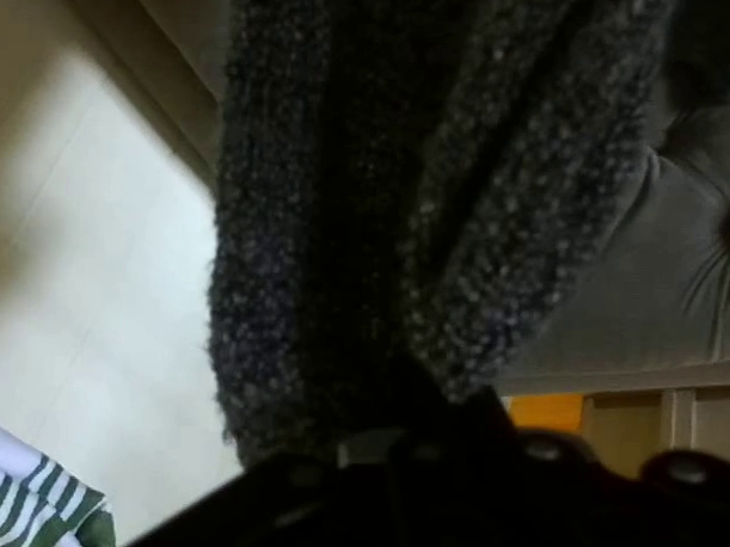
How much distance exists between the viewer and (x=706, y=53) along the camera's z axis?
0.787m

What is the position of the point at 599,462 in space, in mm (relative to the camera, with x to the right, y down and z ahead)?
(33, 27, 129)

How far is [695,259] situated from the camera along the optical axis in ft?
2.381

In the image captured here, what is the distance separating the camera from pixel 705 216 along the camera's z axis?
29.26 inches

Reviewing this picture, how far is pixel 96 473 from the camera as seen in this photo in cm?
59.9

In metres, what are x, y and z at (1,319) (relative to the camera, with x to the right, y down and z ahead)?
(-0.237, 0.030, 0.550)

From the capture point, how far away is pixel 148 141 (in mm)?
690

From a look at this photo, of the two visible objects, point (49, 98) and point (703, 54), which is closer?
point (49, 98)

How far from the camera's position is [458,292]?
142 millimetres

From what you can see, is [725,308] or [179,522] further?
[725,308]

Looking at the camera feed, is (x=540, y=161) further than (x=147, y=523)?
No

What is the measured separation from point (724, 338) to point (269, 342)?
2.052ft

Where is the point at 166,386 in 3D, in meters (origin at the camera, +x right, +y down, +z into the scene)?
(-0.155, 0.088, 0.668)

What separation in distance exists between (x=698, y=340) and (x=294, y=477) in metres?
0.659

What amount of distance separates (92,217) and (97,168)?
0.127ft

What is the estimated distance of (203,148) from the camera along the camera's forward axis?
0.721 m

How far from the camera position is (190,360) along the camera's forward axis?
695mm

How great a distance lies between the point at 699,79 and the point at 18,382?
2.039ft

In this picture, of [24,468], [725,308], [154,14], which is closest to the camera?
[24,468]

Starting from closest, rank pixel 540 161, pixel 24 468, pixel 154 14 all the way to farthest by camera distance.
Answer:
1. pixel 540 161
2. pixel 24 468
3. pixel 154 14

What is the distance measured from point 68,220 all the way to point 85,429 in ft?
0.489

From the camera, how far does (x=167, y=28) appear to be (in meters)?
0.600

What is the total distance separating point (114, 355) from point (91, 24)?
248 mm
